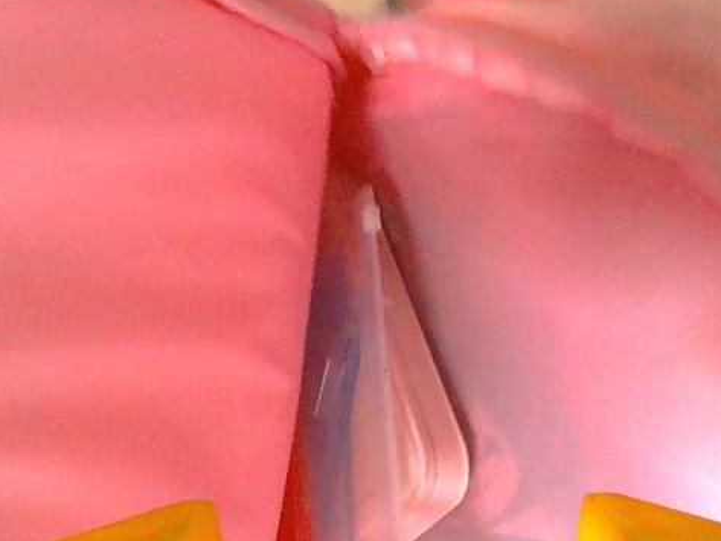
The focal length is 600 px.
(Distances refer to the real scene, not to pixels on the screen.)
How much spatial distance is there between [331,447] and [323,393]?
2.3cm

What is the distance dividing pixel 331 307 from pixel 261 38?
11.2 centimetres

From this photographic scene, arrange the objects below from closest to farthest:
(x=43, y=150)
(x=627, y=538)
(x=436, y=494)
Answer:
1. (x=627, y=538)
2. (x=43, y=150)
3. (x=436, y=494)

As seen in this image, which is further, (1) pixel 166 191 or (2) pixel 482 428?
(2) pixel 482 428

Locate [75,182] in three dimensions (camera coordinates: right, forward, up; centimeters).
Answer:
(-7.9, 17.2, 2.4)

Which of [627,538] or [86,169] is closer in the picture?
[627,538]

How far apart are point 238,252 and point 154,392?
5.1 centimetres

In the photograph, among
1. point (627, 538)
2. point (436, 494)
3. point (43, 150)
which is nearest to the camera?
point (627, 538)

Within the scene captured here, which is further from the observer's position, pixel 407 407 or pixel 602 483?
pixel 407 407

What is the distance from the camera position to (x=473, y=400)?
226 millimetres

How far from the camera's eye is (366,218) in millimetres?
262

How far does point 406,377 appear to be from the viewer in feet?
0.77

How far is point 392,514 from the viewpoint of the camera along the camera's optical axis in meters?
0.21

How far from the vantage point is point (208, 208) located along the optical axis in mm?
193

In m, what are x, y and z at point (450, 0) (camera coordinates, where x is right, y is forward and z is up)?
(0.036, 0.246, 0.108)

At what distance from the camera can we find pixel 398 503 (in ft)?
0.70

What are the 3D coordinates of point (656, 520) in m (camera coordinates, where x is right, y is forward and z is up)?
(0.039, 0.076, -0.033)

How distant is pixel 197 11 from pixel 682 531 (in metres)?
0.20

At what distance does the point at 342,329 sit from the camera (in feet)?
0.84

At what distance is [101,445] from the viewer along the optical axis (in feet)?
0.54

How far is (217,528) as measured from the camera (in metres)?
0.09

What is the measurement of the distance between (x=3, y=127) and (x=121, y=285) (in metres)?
0.05

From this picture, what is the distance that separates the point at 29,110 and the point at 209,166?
1.99 inches
